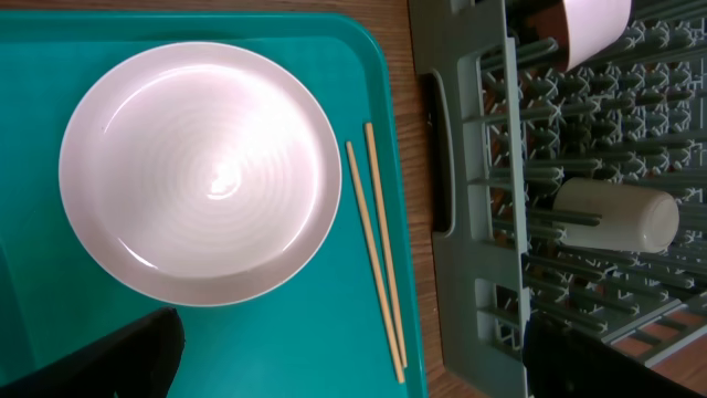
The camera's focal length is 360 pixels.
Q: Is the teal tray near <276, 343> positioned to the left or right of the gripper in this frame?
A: left
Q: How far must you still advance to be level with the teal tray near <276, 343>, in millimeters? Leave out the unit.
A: 145
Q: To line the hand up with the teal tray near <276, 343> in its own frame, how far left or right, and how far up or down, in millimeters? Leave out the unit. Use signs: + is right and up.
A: (-64, -167)
